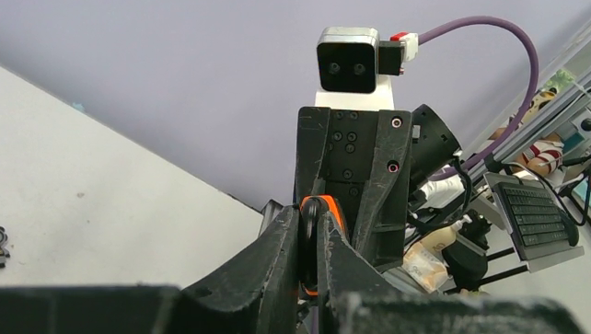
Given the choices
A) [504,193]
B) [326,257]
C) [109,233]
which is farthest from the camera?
[504,193]

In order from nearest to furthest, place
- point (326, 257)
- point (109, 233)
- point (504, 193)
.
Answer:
point (326, 257) < point (109, 233) < point (504, 193)

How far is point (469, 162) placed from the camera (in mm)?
788

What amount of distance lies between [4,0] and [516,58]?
95.4 centimetres

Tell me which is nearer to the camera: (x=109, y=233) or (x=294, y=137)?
(x=109, y=233)

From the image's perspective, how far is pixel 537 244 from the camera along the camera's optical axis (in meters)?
0.703

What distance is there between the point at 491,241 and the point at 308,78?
1341 millimetres

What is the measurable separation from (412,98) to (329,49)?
562mm

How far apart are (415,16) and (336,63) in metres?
0.496

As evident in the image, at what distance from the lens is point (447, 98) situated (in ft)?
2.571

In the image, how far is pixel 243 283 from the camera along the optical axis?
3.12 inches

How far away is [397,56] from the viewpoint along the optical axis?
10.95 inches

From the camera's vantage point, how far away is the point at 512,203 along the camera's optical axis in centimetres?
70.7

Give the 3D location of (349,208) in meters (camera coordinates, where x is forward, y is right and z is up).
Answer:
(0.264, 0.036, -0.028)

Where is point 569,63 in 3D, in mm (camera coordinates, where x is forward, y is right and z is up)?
(710, 514, 196)

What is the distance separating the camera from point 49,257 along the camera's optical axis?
58.2cm

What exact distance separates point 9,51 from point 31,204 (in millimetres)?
371

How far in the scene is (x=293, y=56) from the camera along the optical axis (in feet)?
2.471

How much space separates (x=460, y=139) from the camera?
83.1 cm

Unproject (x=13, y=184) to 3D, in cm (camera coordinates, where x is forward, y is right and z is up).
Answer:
(62.8, -42.7, -2.7)

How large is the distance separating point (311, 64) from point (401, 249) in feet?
1.855

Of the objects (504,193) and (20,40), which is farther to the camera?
(20,40)

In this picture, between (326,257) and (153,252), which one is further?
(153,252)
